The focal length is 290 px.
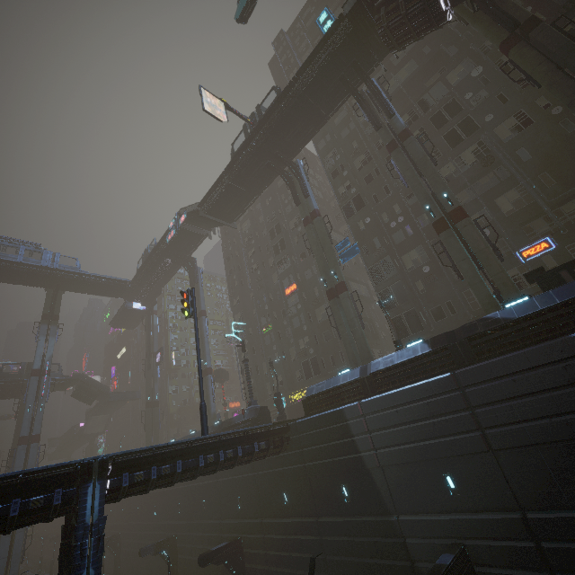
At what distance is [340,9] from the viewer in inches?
1642

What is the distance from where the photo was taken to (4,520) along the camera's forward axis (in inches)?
441

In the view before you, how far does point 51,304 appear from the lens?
47.4m

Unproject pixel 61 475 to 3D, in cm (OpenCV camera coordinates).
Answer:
(-979, 816, 1246)

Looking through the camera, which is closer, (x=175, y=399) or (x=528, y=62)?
(x=528, y=62)

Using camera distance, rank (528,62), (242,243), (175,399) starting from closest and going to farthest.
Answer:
(528,62), (242,243), (175,399)

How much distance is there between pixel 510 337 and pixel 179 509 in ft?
118

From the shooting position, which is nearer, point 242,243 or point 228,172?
point 228,172

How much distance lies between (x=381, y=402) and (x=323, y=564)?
11.0 metres

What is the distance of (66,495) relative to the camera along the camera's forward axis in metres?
12.5

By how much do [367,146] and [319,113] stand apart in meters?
9.52

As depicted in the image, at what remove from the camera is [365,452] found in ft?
57.5

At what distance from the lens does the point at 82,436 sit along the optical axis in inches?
2753

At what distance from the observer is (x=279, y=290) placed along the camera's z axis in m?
42.8

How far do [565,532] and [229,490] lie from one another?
77.4 feet

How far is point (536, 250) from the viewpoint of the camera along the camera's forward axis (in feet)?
71.9

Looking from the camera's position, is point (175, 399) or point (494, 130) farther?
point (175, 399)

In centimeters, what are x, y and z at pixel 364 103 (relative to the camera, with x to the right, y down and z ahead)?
(721, -1724, 2698)

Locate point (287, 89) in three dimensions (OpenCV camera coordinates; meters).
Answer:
(-0.04, -18.48, 26.81)

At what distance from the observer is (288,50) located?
49.9 metres

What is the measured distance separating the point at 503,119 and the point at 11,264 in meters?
62.2

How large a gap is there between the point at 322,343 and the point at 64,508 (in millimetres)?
26977

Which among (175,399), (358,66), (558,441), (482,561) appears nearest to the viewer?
(558,441)
